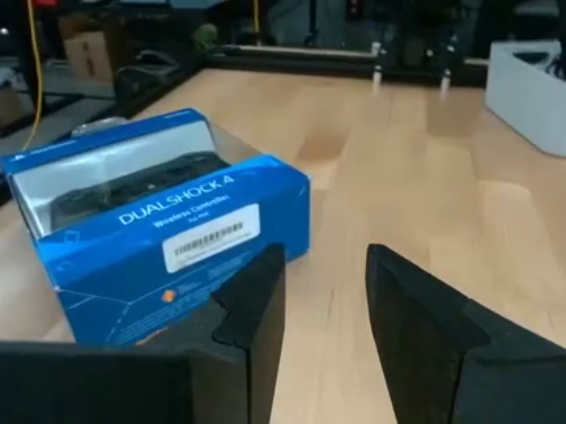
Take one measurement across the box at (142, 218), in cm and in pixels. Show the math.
True span ≈ 16.8 cm
Opposite edges: (42, 261), (281, 161)
Apparent span = sqrt((281 - 42)^2 + (261 - 161)^2) = 259 px
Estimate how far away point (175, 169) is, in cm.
34.2
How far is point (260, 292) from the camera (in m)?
0.077
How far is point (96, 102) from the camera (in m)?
3.094
